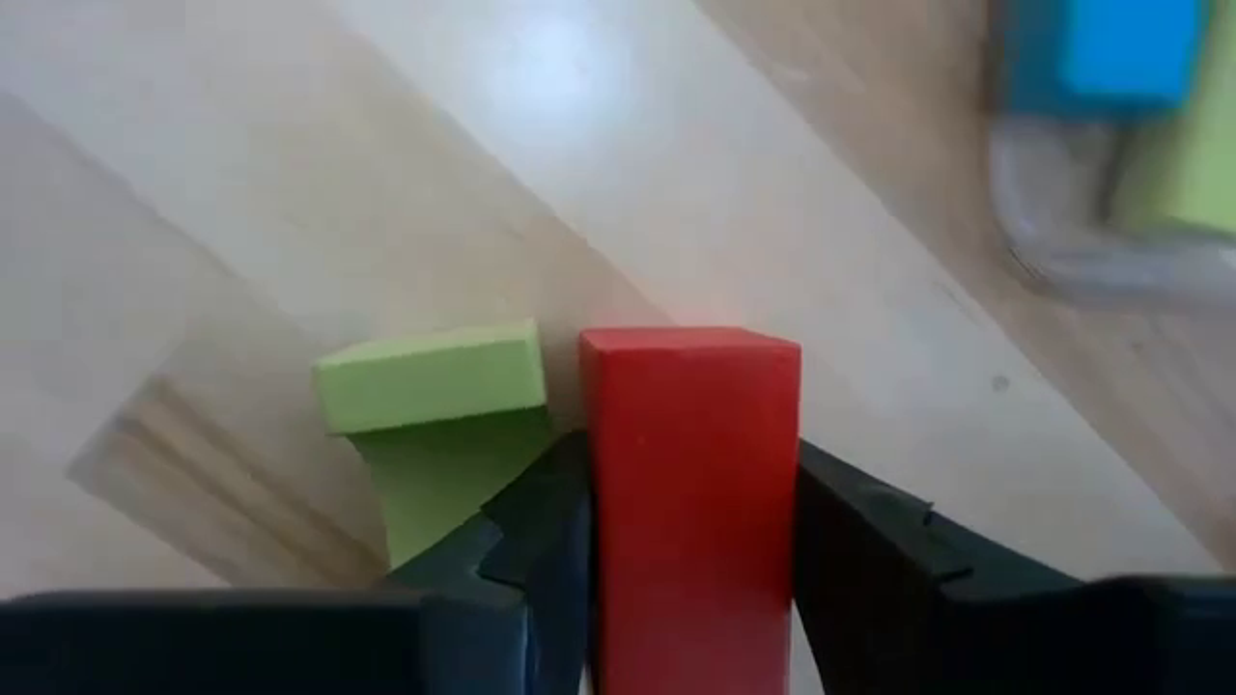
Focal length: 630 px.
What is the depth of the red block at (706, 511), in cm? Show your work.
True size ≈ 2.7 cm
Edge pixels: (597, 511), (790, 511)
Apparent size = 790 - 597 = 193 px
Depth = focal length × true size / apparent size = 630 × 2.7 / 193 = 8.8 cm
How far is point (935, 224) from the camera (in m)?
0.12
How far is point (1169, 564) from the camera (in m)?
0.14
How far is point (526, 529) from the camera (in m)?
0.07
